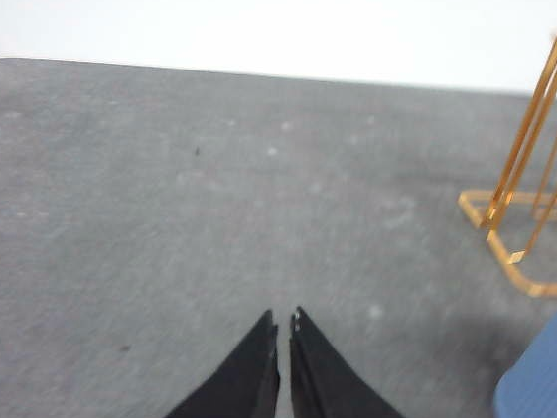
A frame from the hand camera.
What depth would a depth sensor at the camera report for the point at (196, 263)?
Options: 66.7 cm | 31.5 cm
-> 31.5 cm
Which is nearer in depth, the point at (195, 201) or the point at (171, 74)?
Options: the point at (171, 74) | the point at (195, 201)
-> the point at (195, 201)
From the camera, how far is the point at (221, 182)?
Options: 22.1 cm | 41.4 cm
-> 41.4 cm
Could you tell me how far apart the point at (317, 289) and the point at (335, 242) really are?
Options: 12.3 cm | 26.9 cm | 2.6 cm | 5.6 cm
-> 5.6 cm
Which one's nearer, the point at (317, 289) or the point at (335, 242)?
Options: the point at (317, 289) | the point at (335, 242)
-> the point at (317, 289)
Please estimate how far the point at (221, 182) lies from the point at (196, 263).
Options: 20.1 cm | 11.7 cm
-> 11.7 cm
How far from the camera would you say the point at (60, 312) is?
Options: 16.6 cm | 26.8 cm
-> 26.8 cm
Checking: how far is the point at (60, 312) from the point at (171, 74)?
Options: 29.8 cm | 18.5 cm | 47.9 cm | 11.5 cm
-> 47.9 cm
